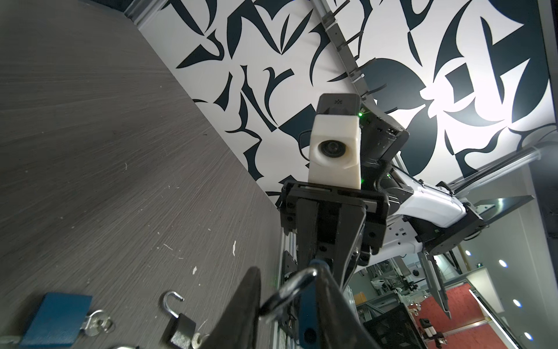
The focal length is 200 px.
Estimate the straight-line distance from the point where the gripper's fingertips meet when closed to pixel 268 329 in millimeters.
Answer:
396

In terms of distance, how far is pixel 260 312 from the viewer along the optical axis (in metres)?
0.069

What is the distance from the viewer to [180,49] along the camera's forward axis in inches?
23.56

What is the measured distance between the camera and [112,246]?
242 millimetres

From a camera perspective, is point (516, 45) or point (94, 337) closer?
point (94, 337)

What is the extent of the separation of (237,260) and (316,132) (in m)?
0.375

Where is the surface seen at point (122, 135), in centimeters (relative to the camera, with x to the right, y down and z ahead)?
(-27.7, -4.9, 32.9)

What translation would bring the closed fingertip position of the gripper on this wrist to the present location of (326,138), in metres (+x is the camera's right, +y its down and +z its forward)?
(0.027, -0.068, 0.034)

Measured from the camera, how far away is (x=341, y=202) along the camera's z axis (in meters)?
0.169

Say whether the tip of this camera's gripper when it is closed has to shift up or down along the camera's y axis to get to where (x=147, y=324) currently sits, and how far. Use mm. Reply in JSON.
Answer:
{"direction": "down", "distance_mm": 126}

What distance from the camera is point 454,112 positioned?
63.3cm

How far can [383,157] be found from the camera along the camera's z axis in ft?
0.803

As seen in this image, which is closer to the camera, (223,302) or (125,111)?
(223,302)

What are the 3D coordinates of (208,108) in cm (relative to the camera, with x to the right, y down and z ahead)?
(-26.2, -18.4, 66.2)

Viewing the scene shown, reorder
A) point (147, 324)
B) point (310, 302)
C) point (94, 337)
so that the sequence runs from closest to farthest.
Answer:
point (310, 302) → point (94, 337) → point (147, 324)

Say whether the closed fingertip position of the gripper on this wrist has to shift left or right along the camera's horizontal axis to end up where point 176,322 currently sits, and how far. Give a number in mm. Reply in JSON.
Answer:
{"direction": "left", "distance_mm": 143}

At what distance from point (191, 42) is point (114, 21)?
0.183m

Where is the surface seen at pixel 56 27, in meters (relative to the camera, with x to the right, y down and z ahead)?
(-0.382, -0.214, 0.323)

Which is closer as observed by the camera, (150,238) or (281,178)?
(150,238)

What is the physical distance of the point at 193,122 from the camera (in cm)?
53.7

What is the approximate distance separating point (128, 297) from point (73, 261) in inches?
2.67

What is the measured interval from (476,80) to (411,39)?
24.2cm

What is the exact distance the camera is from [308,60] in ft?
1.962

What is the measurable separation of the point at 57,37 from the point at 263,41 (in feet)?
1.423

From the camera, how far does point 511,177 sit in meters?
0.698

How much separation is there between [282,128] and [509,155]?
2.599 feet

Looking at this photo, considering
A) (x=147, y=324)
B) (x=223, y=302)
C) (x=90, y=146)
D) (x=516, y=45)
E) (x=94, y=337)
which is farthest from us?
(x=516, y=45)
